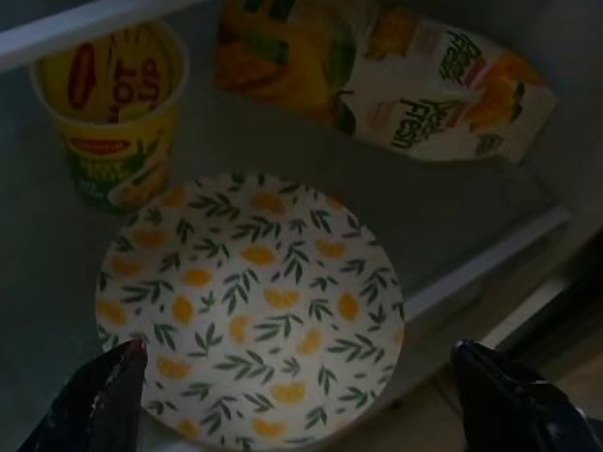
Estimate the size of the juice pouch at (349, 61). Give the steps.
Real size ≈ 16.8 cm
Edge pixels: (222, 16), (537, 129)
Apparent size = √((537 - 222)² + (129 - 16)²) = 335 px
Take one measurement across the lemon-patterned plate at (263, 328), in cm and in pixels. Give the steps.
Real size ≈ 13.4 cm
Edge pixels: (172, 191), (333, 432)
Apparent size = √((333 - 172)² + (432 - 191)²) = 290 px
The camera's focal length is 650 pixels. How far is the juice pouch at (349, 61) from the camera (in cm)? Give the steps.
Distance = focal length × real size / apparent size = 650 × 16.8 / 335 = 32.6 cm
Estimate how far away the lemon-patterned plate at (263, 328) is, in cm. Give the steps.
Distance = focal length × real size / apparent size = 650 × 13.4 / 290 = 30.0 cm
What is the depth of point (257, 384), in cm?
28.6
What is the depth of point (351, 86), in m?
0.311
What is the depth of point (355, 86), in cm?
31.0
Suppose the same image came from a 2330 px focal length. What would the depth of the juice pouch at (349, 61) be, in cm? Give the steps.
Distance = focal length × real size / apparent size = 2330 × 16.8 / 335 = 116.8 cm
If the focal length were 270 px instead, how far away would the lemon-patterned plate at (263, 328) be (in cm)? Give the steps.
Distance = focal length × real size / apparent size = 270 × 13.4 / 290 = 12.5 cm
